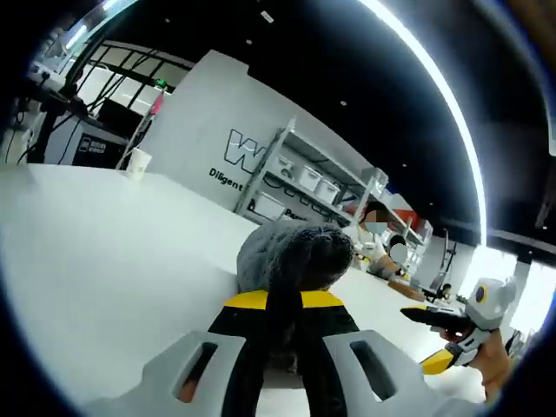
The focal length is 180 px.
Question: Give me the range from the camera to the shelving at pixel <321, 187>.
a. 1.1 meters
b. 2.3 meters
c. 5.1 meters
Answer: b

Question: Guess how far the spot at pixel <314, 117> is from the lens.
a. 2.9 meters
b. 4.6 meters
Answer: a

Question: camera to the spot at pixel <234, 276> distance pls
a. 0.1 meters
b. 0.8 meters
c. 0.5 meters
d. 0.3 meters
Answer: d

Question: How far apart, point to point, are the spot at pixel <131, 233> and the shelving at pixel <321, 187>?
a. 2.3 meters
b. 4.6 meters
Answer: a

